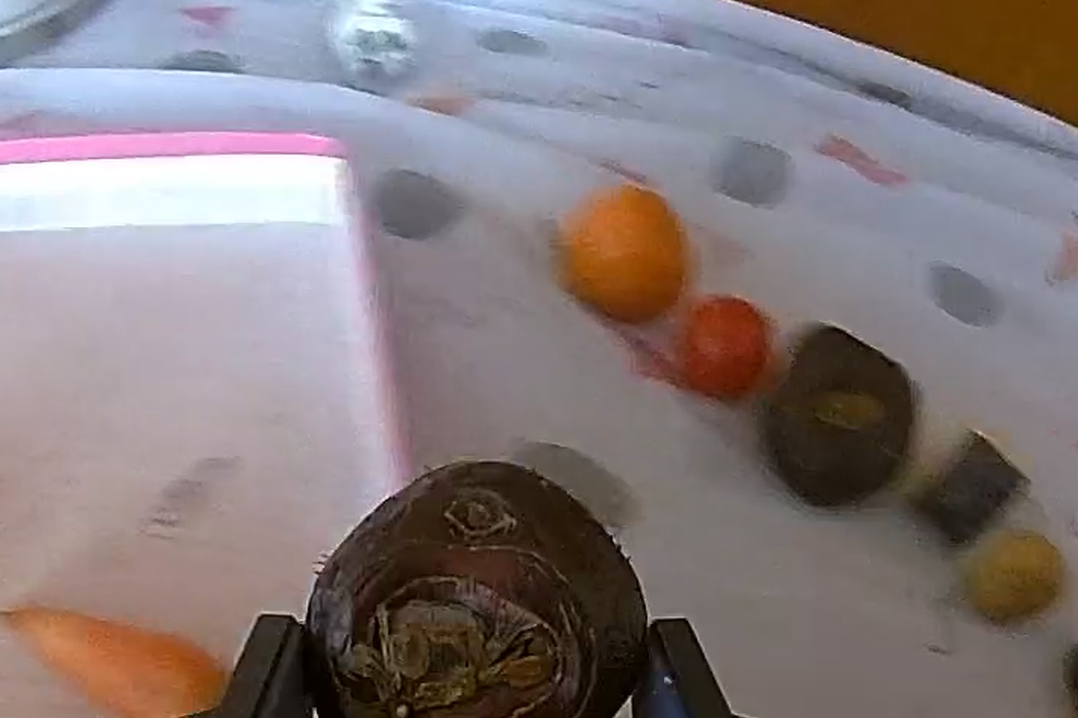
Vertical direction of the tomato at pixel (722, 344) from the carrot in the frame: up
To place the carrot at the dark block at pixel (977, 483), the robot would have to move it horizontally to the right in the image.
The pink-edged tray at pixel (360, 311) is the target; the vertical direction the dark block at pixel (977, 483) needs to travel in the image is up.
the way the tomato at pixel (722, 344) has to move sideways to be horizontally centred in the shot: left.
